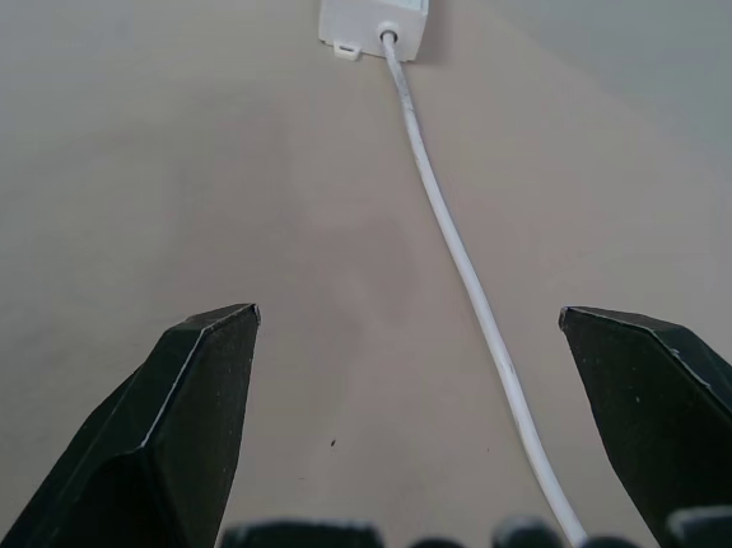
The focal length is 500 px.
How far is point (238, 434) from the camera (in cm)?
8.8
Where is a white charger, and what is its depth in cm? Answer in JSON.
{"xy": [368, 1], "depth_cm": 27.7}
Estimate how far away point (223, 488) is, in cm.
7.9
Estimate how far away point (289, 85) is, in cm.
27.9
